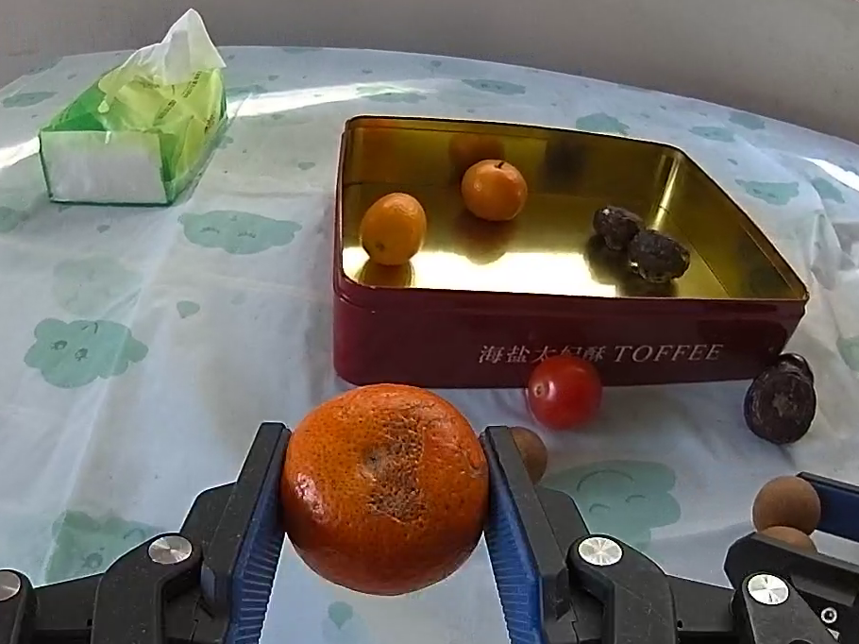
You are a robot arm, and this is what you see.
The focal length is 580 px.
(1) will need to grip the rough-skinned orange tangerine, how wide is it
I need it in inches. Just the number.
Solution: 1.5
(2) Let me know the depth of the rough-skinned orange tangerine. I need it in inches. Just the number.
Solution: 3.7
